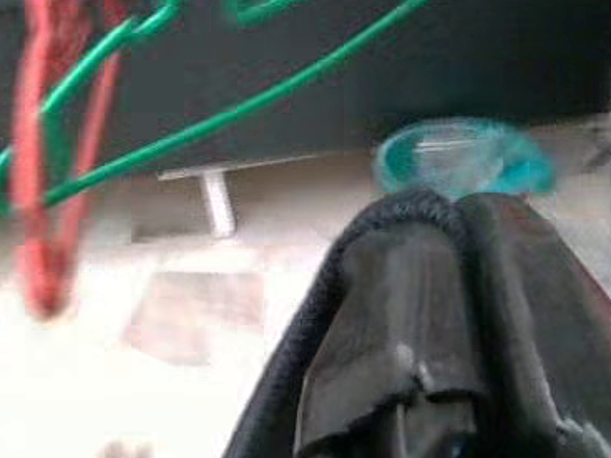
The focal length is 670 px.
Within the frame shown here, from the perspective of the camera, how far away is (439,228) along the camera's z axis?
0.082 m

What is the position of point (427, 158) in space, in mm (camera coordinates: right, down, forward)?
(188, -109, 1025)

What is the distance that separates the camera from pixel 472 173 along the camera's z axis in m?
1.063

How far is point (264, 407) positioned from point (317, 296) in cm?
1.5

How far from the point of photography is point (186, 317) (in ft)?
4.021

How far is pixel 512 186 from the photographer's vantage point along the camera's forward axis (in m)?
1.001

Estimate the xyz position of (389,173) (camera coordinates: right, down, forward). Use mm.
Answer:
(137, -90, 1080)

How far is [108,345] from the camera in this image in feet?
3.895

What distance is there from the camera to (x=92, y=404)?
1.085 meters

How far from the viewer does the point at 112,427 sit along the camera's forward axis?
104.4 centimetres

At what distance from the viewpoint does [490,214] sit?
3.34 inches

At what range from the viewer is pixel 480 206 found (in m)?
0.089

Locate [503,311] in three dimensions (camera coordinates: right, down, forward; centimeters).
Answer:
(2.0, 0.8, 6.7)
